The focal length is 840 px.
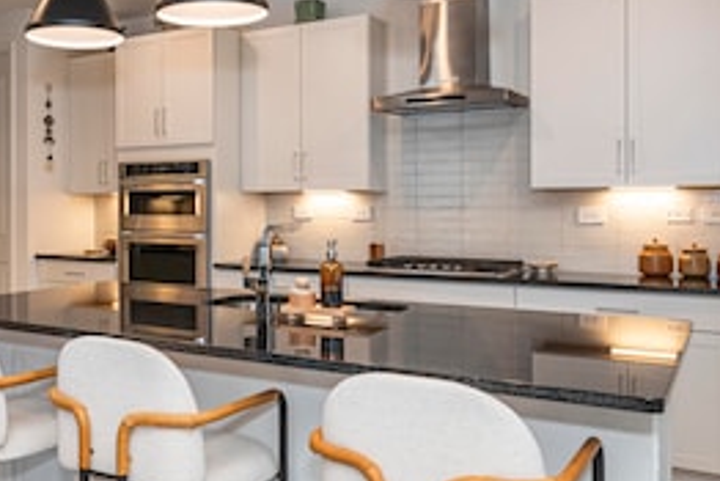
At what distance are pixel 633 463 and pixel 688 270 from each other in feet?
8.21

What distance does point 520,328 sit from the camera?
2498 millimetres

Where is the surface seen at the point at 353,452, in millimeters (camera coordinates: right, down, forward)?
(-24, 422, 1708)

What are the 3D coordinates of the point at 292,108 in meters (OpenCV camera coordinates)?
(-0.43, -0.80, 5.03)

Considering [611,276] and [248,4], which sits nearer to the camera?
[248,4]

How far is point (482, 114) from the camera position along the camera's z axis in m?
4.93

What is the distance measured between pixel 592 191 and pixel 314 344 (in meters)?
2.95

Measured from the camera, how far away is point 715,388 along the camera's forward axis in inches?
155

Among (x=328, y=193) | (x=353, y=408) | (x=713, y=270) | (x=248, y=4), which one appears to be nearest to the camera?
(x=353, y=408)

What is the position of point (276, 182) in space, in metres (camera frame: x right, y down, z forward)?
(-0.53, -0.35, 5.10)

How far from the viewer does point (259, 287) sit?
2.67 metres

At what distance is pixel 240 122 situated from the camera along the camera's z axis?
5.21m

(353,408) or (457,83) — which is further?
(457,83)

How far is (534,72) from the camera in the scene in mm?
4517

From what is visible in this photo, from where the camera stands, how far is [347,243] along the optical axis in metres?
5.27

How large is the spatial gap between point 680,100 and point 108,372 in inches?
125

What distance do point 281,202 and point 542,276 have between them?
180 centimetres

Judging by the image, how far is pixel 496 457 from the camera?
63.1 inches

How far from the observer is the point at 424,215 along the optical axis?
5.06 m

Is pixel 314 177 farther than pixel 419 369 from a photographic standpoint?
Yes

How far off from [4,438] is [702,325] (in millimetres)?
2965

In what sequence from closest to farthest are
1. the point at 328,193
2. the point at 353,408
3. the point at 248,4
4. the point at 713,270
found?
the point at 353,408 → the point at 248,4 → the point at 713,270 → the point at 328,193

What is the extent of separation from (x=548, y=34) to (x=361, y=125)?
42.9 inches
